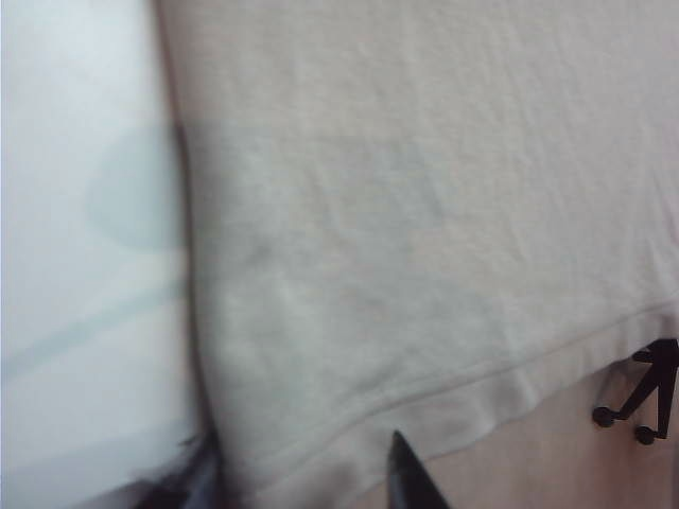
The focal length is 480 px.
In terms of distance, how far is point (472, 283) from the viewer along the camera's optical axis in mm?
168

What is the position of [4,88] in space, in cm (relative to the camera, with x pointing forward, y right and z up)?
(8.6, -6.1, 3.0)

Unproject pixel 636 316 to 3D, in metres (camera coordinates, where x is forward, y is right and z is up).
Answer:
(0.247, 0.146, -0.031)

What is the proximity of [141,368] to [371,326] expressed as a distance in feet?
0.20

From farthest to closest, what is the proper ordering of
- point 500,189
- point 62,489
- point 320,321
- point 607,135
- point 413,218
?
point 607,135 > point 500,189 > point 413,218 > point 320,321 > point 62,489

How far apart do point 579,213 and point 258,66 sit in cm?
16.3

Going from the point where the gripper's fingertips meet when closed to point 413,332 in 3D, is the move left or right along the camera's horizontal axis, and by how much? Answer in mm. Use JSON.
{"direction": "right", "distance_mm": 29}

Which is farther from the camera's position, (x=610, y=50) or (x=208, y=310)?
(x=610, y=50)

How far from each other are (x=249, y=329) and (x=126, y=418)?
30 mm

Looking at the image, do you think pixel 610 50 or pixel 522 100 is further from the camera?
pixel 610 50

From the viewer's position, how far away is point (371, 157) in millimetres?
140

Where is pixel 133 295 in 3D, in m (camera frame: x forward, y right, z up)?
(0.098, -0.044, -0.008)

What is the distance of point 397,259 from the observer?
0.477ft

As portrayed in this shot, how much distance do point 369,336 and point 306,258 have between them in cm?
3.0

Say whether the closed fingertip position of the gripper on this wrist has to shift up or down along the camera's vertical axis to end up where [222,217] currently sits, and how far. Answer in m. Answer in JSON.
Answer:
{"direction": "up", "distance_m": 0.047}

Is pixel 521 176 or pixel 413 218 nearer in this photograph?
pixel 413 218

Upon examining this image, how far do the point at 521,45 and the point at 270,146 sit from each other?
0.13 metres

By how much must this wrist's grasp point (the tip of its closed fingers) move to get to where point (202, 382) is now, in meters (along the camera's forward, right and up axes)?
(0.012, -0.023, 0.010)

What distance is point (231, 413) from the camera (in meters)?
0.10

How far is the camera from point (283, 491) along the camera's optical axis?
0.11 m

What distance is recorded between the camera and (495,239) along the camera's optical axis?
0.581 feet

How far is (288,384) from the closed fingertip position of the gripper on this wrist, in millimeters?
20

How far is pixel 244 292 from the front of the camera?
10.8 centimetres

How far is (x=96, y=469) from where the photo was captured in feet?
0.31

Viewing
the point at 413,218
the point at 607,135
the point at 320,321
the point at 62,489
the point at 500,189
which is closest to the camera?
the point at 62,489

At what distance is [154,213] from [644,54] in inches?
11.27

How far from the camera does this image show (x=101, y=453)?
9.4cm
